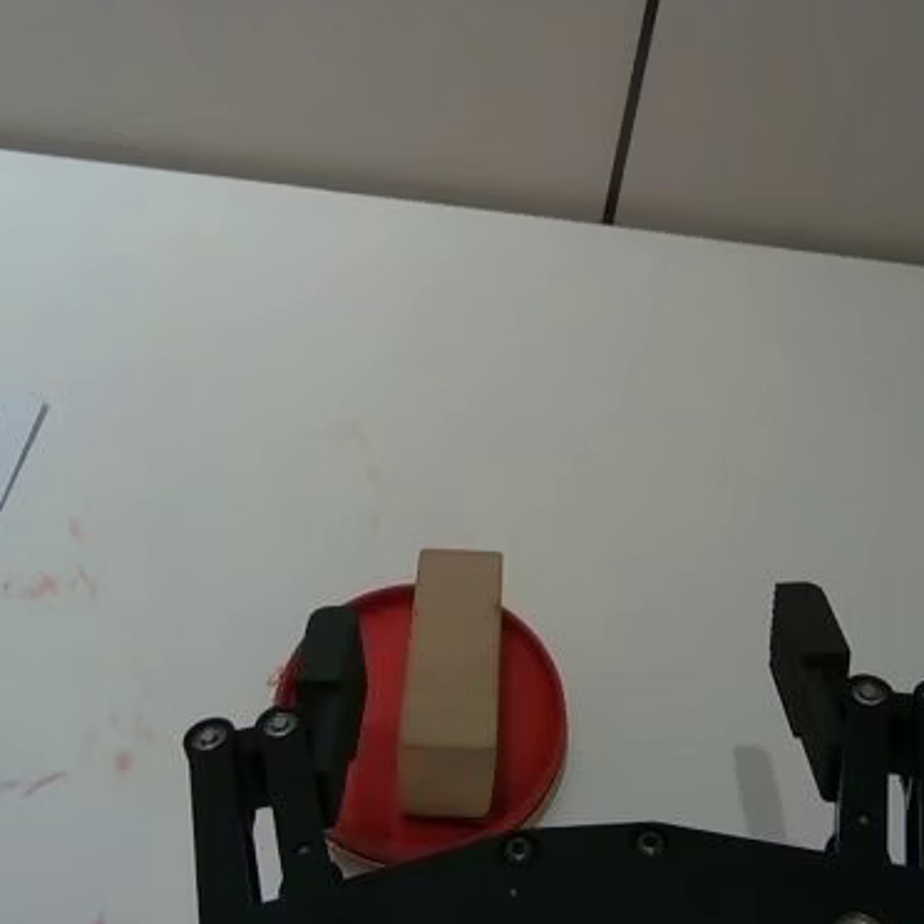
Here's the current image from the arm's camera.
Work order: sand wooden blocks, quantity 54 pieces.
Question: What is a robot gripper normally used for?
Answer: It is used for grasping and moving objects.

Question: The object located at <453, 679> — depth? A rough figure will do.
Answer: about 195 millimetres

Question: Actual length of the object located at <453, 679>, please. A rough figure will do.
Answer: about 54 millimetres

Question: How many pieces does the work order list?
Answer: The work order lists 54 pieces.

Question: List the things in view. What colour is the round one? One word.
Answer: Red

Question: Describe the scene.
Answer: A tan rectangular block rests on a round red object on a white surface. The black jaws of a gripper are open, with one on each side of the view. There are faint reddish marks on the surface to the left.

Question: How wide does the object located at <453, 679> measure? A rough figure will do.
Answer: about 19 millimetres

